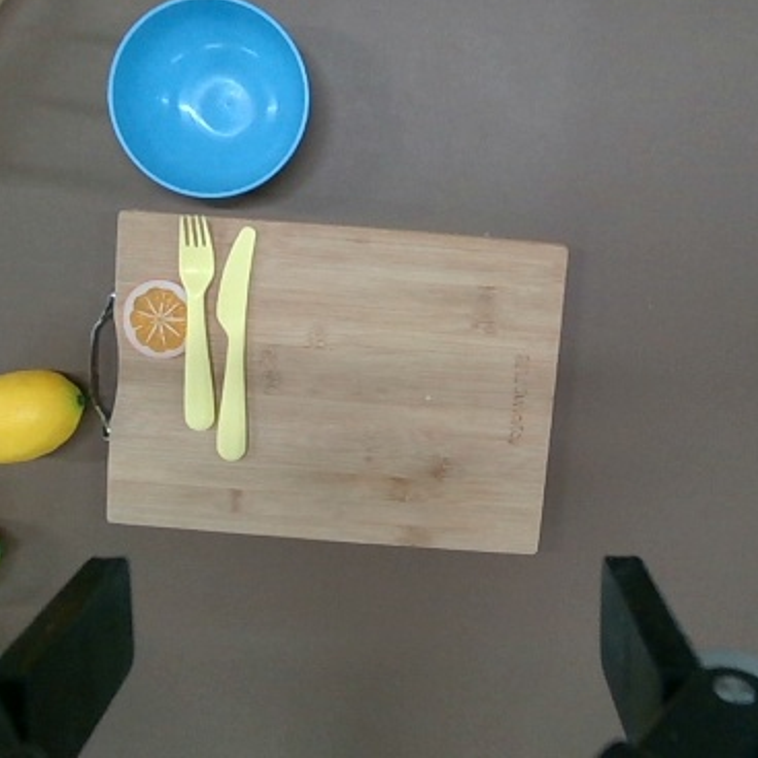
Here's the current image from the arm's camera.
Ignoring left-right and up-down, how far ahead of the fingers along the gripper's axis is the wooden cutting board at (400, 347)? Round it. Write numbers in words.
forty-three centimetres

